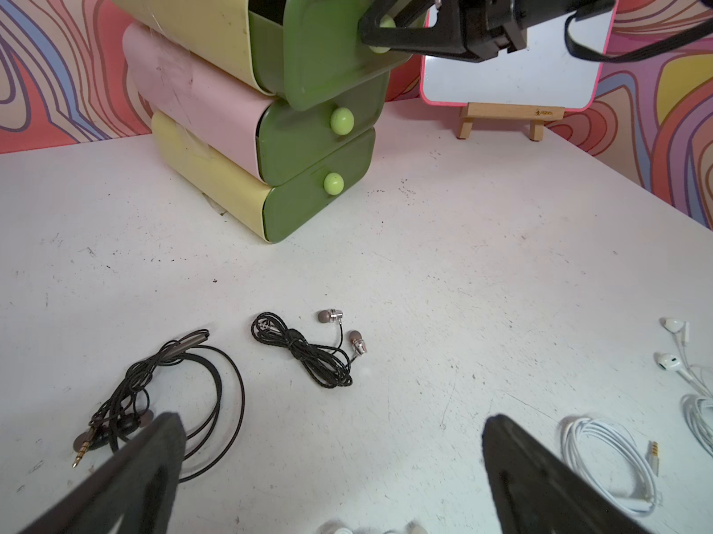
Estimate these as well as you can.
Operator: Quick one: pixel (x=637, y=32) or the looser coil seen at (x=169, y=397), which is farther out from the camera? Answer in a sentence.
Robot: Of the looser coil seen at (x=169, y=397) and pixel (x=637, y=32), the one with the larger depth is pixel (x=637, y=32).
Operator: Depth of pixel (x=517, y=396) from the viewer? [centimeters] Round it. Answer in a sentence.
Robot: The distance between the lens and pixel (x=517, y=396) is 28 centimeters.
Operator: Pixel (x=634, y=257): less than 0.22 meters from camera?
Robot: No
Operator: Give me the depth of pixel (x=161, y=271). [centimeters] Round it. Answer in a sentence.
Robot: Pixel (x=161, y=271) sits 29 centimeters from the camera.
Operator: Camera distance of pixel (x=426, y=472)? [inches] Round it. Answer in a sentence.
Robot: Pixel (x=426, y=472) sits 9 inches from the camera.
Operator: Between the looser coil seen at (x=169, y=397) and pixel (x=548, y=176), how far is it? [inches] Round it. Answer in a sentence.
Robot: The distance of pixel (x=548, y=176) from the looser coil seen at (x=169, y=397) is about 24 inches.
